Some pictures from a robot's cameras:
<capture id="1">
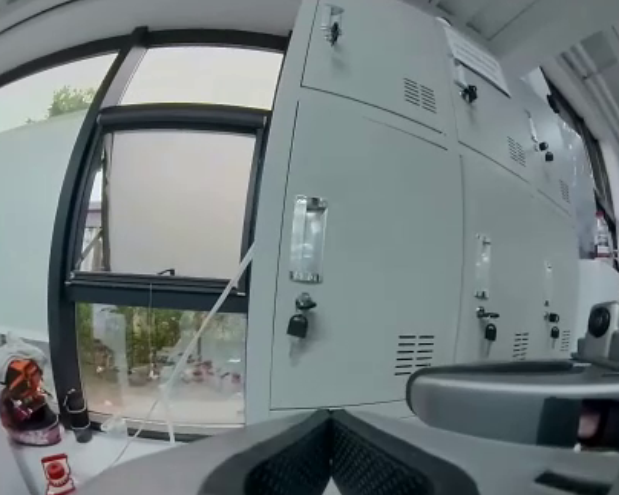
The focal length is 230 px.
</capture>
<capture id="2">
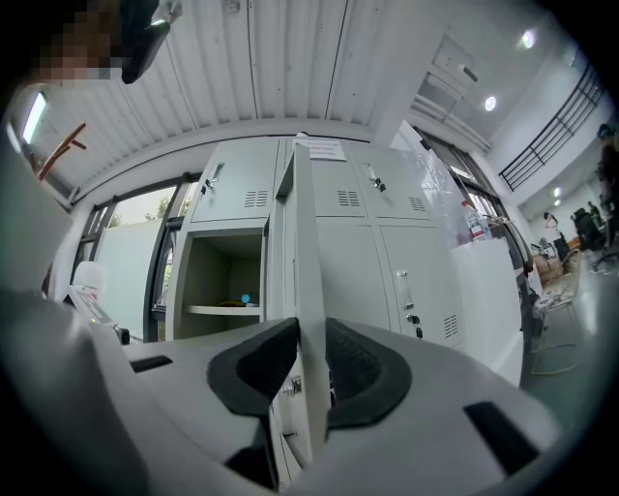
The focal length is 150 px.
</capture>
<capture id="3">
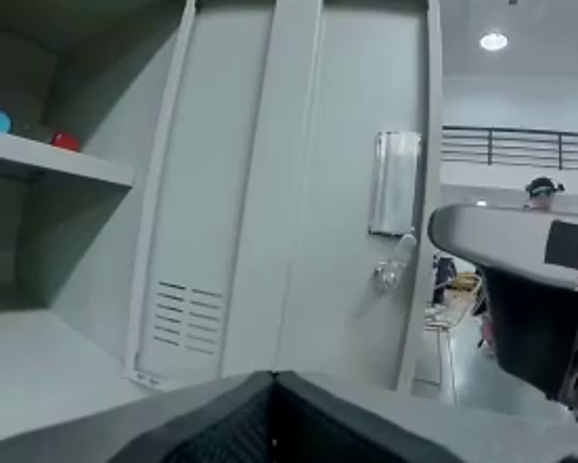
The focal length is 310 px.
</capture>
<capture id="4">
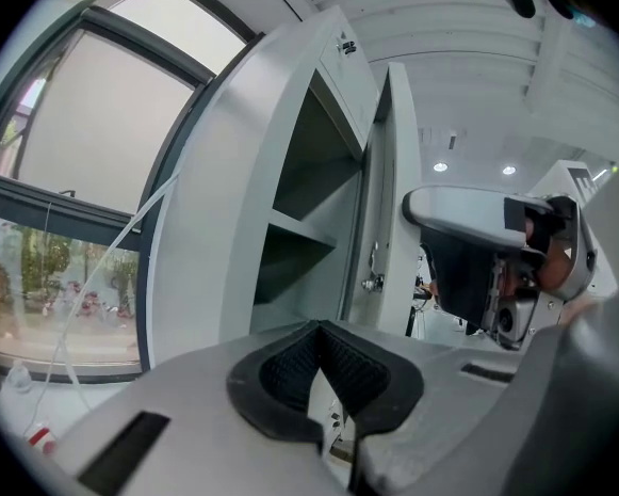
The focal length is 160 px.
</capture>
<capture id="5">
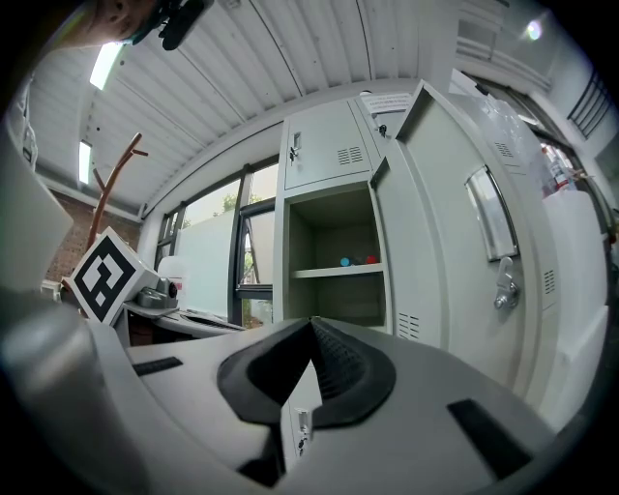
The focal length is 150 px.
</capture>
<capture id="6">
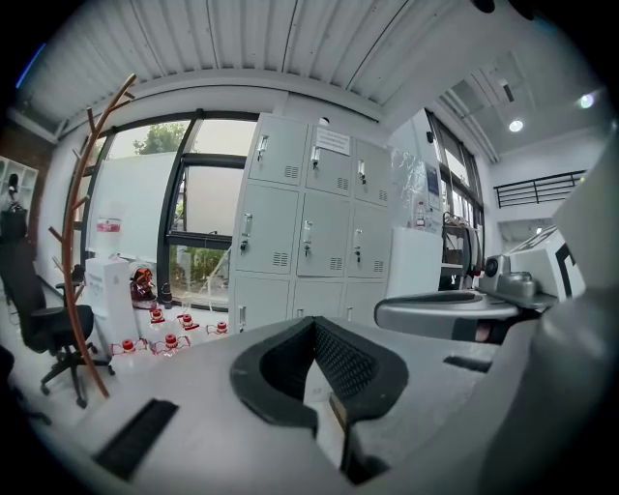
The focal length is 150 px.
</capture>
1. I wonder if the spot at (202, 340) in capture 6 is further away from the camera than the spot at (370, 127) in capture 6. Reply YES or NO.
NO
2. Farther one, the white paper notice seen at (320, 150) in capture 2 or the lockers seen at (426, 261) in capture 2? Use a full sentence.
Ranking the white paper notice seen at (320, 150) in capture 2 and the lockers seen at (426, 261) in capture 2 by depth, the farther comes out as the white paper notice.
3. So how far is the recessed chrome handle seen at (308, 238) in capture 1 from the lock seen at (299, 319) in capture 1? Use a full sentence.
The Euclidean distance from the recessed chrome handle seen at (308, 238) in capture 1 to the lock seen at (299, 319) in capture 1 measures 9.9 cm.
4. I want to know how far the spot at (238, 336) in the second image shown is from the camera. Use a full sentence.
The z-distance from the camera to the spot at (238, 336) in the second image shown is 7.0 cm.
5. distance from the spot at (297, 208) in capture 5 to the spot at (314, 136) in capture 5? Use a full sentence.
The spot at (297, 208) in capture 5 and the spot at (314, 136) in capture 5 sit about 26.9 cm from each other.
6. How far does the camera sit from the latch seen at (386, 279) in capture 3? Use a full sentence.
Seen from the camera, the latch seen at (386, 279) in capture 3 lies at a depth of 25.8 cm.
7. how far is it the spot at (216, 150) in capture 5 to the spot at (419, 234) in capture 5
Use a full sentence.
Going straight from the spot at (216, 150) in capture 5 to the spot at (419, 234) in capture 5 covers 217.2 cm.
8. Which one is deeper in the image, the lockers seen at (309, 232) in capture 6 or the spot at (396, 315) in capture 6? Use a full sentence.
Between the lockers seen at (309, 232) in capture 6 and the spot at (396, 315) in capture 6, the one that lies farther from the camera is the lockers seen at (309, 232) in capture 6.
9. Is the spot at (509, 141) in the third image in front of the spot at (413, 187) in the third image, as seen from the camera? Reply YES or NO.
NO
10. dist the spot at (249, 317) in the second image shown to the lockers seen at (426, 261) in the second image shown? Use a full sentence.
The spot at (249, 317) in the second image shown and the lockers seen at (426, 261) in the second image shown sit about 77.7 cm from each other.
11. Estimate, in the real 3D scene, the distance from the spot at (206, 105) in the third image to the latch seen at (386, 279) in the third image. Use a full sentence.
The 3D distance between the spot at (206, 105) in the third image and the latch seen at (386, 279) in the third image comes to 23.4 cm.
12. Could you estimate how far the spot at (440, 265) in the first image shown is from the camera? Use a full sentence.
From where the picture was taken, the spot at (440, 265) in the first image shown is about 32.2 cm away.
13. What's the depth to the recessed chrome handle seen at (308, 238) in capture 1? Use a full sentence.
From the look of it, the recessed chrome handle seen at (308, 238) in capture 1 is 28.6 cm from the camera.
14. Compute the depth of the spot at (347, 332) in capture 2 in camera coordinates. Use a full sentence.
From the lens, the spot at (347, 332) in capture 2 is about 8.4 cm away.
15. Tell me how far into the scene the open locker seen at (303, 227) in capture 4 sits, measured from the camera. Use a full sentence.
In camera coordinates, the open locker seen at (303, 227) in capture 4 has a depth of 27.0 cm.
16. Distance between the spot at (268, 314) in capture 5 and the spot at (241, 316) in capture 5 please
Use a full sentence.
The spot at (268, 314) in capture 5 and the spot at (241, 316) in capture 5 are 29.1 cm apart.
